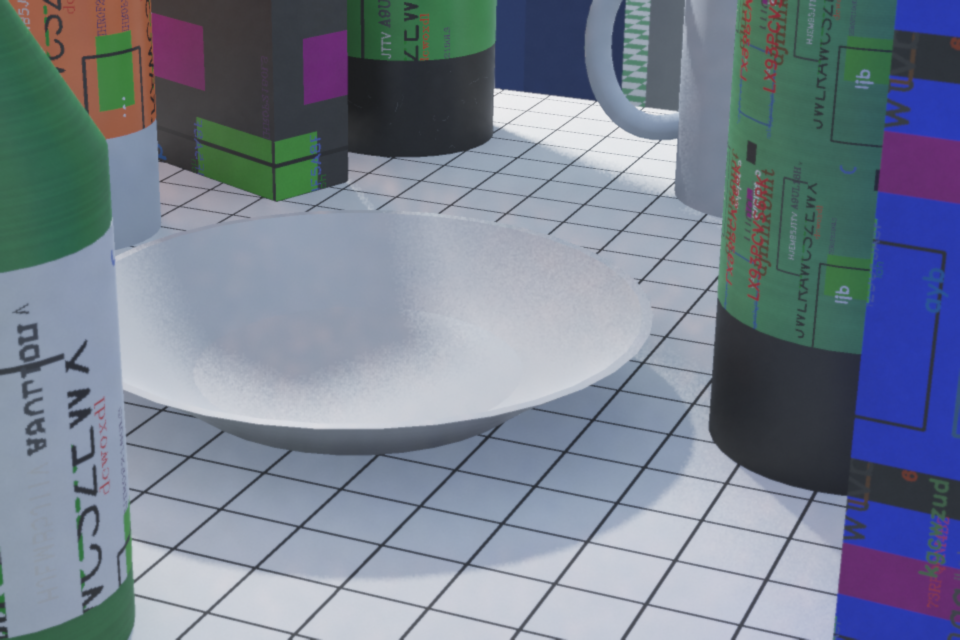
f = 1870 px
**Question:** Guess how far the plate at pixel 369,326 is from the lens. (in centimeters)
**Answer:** 57.5 cm

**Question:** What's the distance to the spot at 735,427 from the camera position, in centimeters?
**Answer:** 49.8 cm

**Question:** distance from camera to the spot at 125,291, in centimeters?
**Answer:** 55.9 cm

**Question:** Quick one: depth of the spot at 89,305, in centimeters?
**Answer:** 37.6 cm

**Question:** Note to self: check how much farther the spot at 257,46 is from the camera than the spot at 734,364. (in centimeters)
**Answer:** 18.8 cm

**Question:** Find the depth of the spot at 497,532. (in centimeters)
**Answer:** 46.2 cm

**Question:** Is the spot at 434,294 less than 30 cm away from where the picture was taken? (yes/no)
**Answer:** no

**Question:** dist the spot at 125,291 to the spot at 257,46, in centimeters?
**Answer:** 15.5 cm

